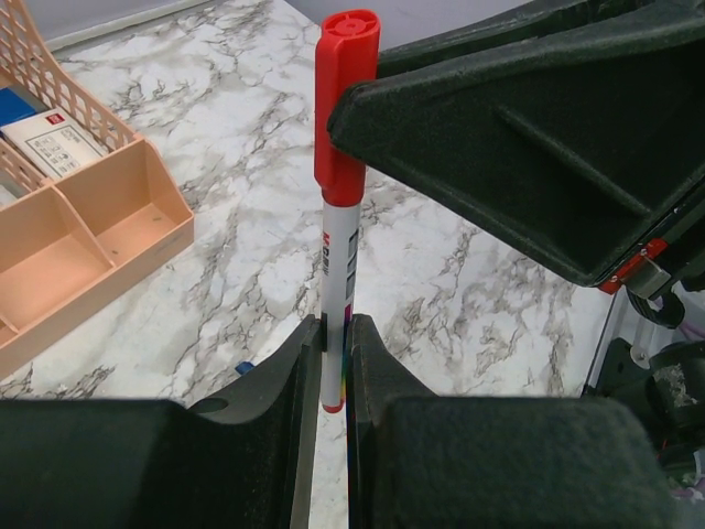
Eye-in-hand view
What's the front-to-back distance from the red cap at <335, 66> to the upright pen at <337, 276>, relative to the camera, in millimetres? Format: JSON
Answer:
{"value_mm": 39}
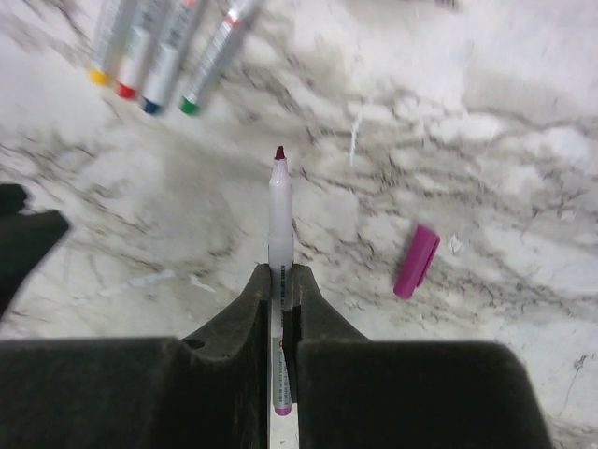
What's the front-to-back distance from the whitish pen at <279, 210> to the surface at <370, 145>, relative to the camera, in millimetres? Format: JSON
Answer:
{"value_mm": 64}
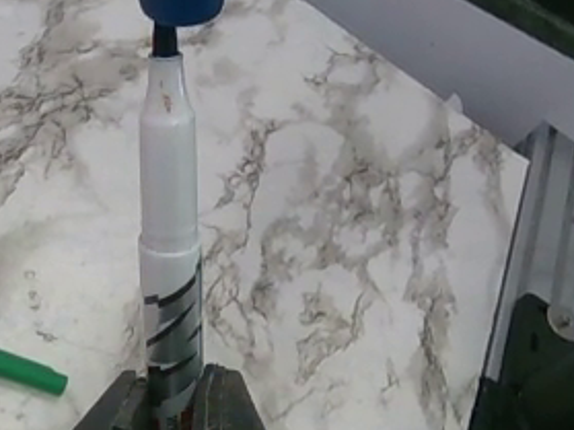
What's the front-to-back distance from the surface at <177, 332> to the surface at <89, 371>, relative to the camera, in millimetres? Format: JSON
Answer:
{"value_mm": 266}
